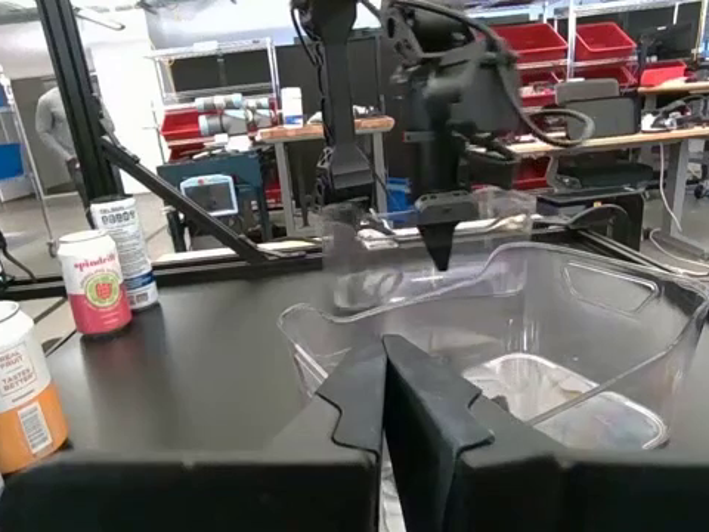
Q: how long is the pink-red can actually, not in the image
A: 0.13 meters
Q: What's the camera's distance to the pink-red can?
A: 0.58 meters
